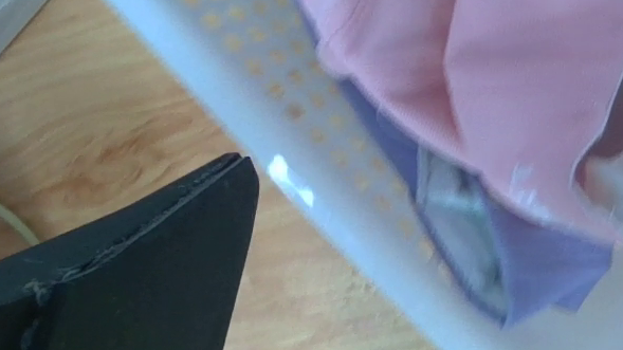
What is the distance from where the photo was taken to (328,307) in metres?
0.345

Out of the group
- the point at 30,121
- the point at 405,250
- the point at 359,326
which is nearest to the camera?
the point at 405,250

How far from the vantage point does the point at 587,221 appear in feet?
0.673

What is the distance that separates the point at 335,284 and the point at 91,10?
179 millimetres

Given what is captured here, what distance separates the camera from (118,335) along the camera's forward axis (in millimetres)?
101

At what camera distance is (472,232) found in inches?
8.80

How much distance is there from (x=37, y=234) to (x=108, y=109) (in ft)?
0.262

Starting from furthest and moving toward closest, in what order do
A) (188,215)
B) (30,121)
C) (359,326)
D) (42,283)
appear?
(30,121)
(359,326)
(188,215)
(42,283)

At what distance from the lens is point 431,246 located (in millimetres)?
218

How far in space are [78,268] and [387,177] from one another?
0.462ft

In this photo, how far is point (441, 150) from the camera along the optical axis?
21.9 cm

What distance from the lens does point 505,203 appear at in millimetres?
217

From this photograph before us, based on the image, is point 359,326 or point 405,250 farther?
point 359,326

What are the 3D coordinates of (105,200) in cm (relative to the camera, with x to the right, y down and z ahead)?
(-10.0, 1.1, 37.3)

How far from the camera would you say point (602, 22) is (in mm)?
185

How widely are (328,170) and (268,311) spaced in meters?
0.156

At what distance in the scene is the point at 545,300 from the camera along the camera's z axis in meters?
0.216

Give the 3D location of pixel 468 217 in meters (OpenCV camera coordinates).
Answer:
(0.053, 0.014, 0.225)

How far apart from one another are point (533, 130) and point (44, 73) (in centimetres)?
26.2

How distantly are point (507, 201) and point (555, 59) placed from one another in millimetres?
48

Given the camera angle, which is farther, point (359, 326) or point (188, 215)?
point (359, 326)

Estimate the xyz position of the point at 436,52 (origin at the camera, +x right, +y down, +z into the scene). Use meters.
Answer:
(0.039, -0.038, 0.209)

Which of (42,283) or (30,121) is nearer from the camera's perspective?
(42,283)
